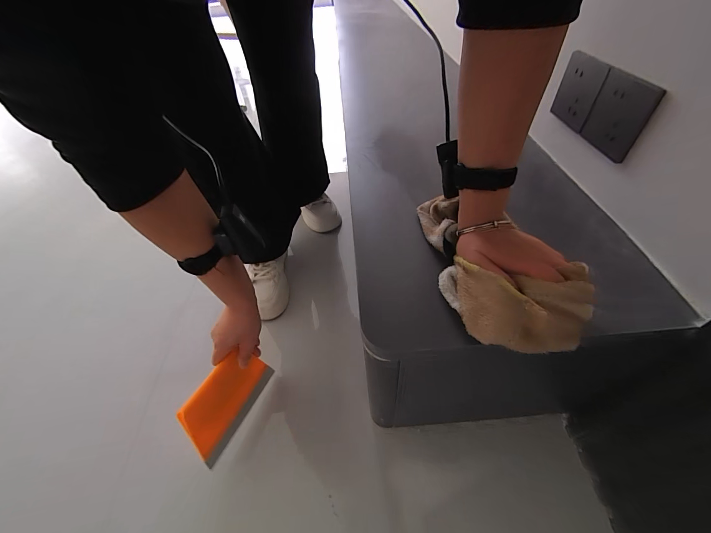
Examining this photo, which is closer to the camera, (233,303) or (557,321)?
(557,321)

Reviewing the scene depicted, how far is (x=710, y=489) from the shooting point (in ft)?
1.050

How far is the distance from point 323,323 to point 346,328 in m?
0.060

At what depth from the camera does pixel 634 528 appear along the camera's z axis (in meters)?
0.394

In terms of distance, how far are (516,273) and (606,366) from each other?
0.996 ft

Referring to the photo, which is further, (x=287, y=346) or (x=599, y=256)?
(x=287, y=346)

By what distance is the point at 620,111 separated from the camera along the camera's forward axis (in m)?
0.374

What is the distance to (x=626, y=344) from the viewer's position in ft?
1.361

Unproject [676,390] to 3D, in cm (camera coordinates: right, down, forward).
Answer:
(37.6, 14.5, 35.2)

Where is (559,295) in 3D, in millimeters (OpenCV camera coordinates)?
(185, 27, 273)

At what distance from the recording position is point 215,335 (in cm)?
44.9

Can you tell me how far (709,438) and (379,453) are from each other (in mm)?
399

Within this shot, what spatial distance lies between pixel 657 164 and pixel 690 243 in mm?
101

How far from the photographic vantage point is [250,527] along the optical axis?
49.6cm

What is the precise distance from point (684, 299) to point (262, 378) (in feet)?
1.941

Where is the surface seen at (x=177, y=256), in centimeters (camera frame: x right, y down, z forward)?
(-21.9, -1.3, 37.0)

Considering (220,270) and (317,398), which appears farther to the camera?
(317,398)

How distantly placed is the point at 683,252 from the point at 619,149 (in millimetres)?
148

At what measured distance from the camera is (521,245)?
1.041ft

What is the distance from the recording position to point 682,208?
1.055ft

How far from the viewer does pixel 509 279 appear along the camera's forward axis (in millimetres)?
296

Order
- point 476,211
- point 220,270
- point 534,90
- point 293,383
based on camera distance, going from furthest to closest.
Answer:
point 293,383, point 220,270, point 476,211, point 534,90

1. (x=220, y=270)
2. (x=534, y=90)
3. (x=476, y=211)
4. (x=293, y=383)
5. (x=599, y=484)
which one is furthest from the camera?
(x=293, y=383)
